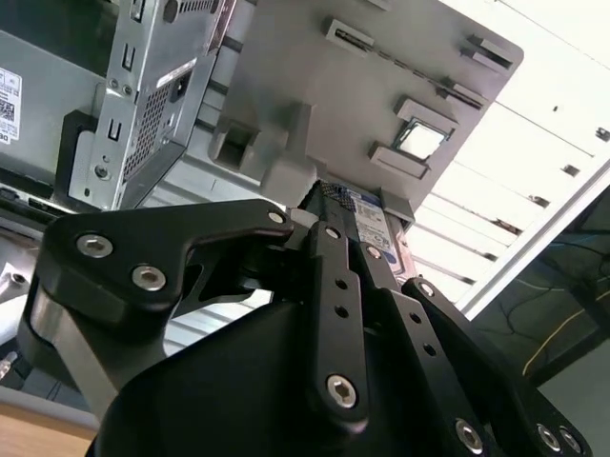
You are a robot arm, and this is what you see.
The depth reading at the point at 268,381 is 0.07 m.
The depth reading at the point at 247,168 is 0.38 m.
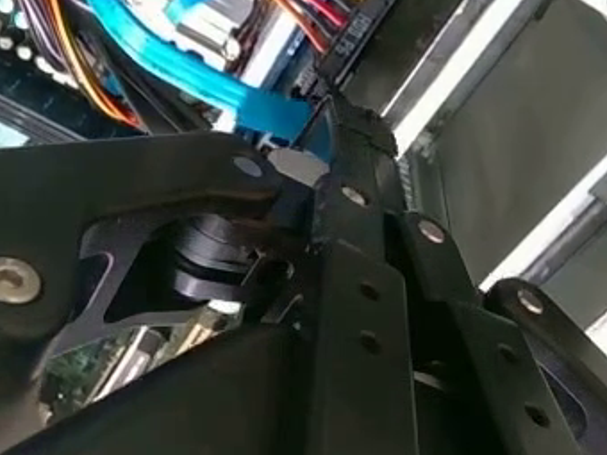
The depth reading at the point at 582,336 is 0.12 m.
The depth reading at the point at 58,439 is 0.07 m.
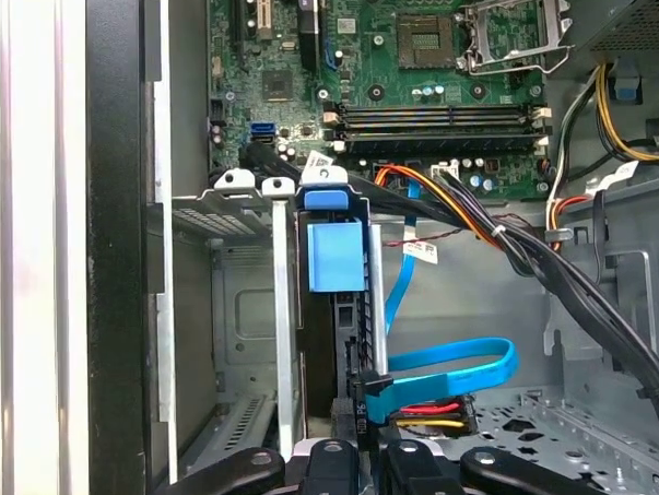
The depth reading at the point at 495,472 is 0.10 m.
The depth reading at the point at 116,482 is 0.14 m.
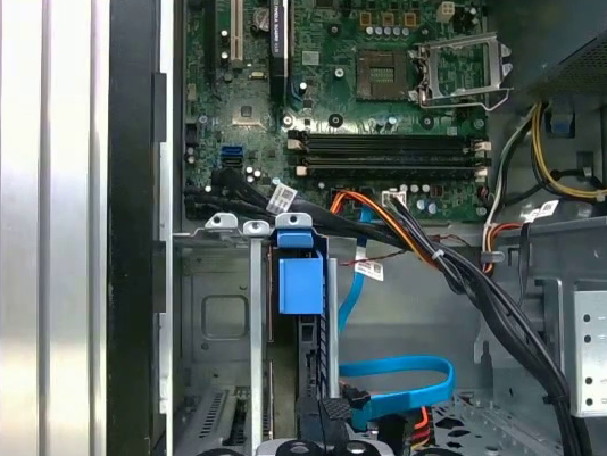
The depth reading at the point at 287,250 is 0.22 m.
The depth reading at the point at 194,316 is 0.36 m.
